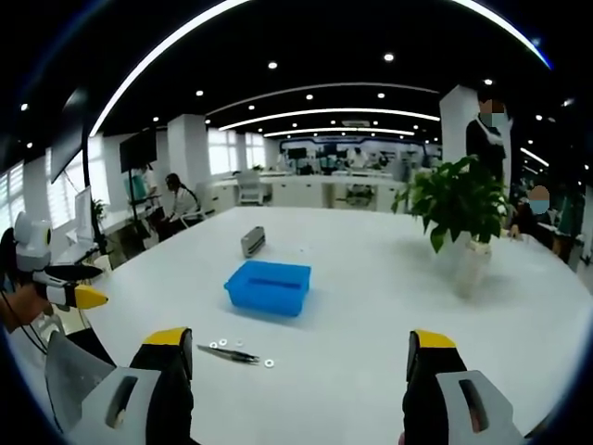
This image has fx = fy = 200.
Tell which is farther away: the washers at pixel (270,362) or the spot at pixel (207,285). The spot at pixel (207,285).
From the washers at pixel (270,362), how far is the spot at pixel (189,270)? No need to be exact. 42 cm.
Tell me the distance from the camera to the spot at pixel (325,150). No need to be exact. 514 cm.
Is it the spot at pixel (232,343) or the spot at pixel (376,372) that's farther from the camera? The spot at pixel (232,343).
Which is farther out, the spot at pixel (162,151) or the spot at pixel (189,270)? The spot at pixel (162,151).
